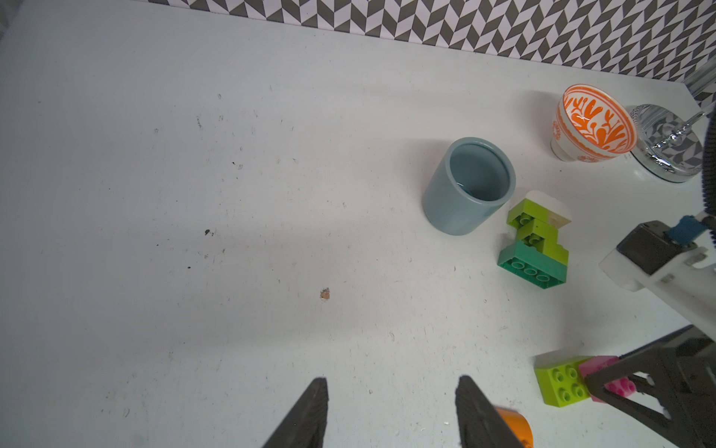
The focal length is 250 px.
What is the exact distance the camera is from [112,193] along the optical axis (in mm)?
243

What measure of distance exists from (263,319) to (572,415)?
32.2 cm

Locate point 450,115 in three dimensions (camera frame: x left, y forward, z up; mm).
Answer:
(-107, 378, 178)

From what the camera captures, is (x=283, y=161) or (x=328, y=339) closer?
(x=328, y=339)

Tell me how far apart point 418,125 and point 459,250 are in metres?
0.179

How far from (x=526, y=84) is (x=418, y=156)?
0.939 feet

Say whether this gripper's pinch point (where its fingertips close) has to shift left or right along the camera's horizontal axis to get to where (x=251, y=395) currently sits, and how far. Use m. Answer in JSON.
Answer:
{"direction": "left", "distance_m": 0.109}

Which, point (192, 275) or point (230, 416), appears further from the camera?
point (192, 275)

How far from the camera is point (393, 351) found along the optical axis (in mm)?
243

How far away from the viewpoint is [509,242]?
1.035 ft

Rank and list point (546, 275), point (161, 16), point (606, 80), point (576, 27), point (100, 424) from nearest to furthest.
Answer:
point (100, 424), point (546, 275), point (161, 16), point (576, 27), point (606, 80)

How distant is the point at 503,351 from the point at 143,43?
1.810 feet

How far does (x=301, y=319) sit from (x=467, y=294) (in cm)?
17.7

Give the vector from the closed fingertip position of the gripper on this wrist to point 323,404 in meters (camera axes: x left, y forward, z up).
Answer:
(0.019, -0.014, 0.000)

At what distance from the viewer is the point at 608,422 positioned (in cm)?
26.1

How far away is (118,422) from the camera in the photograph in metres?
0.187

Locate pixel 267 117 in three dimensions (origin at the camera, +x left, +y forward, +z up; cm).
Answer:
(14.1, 31.1, 14.5)

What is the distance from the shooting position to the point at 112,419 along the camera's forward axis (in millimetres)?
187

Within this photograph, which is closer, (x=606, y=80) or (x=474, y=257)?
(x=474, y=257)

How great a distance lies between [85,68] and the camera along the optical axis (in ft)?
0.942

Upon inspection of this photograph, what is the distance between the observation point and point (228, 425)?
19.9cm

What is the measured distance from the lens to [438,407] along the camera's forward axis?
0.234 meters

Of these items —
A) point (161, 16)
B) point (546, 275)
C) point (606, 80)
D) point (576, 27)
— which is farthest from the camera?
point (606, 80)

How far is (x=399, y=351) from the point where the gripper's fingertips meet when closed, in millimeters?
159

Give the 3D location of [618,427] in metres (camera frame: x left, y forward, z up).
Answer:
(-0.251, 0.261, -0.183)

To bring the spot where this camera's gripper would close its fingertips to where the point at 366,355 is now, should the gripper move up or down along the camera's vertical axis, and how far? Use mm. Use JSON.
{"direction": "down", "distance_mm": 51}

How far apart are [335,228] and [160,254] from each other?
0.539 ft
